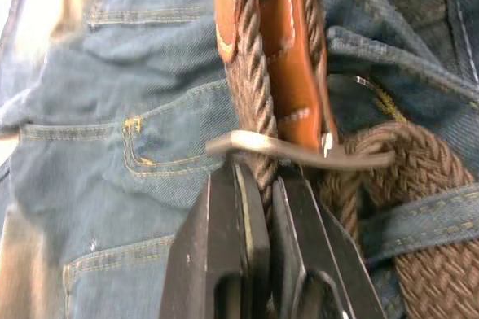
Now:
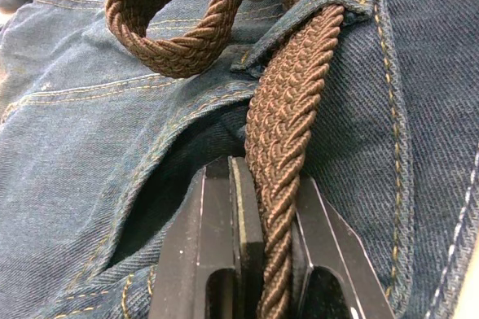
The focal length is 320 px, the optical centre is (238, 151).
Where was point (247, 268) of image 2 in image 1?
on the gripper
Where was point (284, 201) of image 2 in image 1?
moved
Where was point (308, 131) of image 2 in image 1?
moved
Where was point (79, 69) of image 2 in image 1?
[120, 219]
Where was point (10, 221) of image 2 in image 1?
out of view
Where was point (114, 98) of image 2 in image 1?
hidden
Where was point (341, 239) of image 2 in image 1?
on the gripper
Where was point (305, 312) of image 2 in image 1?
on the gripper
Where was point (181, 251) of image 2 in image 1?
on the gripper
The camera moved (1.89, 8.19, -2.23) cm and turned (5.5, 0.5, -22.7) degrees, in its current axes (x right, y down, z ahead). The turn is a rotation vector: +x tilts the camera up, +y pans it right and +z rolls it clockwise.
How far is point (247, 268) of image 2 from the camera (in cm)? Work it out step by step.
In image 1: it moves with the camera, so can't triangulate
Depth by eye: about 6.0 cm
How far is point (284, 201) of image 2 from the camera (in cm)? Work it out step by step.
In image 1: it moved, so can't triangulate
Depth by eye: about 6.5 cm
